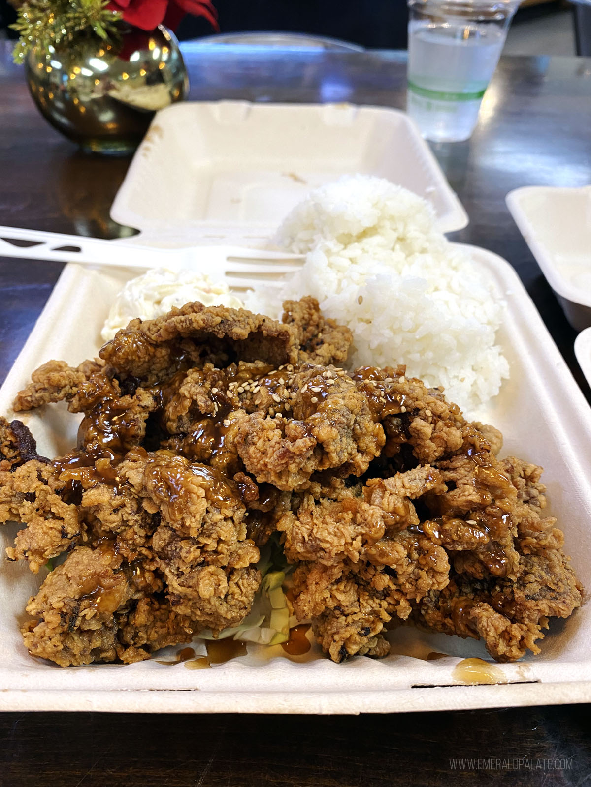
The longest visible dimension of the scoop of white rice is 12.3 cm.
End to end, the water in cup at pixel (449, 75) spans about 8.8 cm.
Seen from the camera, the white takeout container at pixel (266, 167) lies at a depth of 48.3 cm.
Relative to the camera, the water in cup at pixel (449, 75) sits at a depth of 47.3 cm.
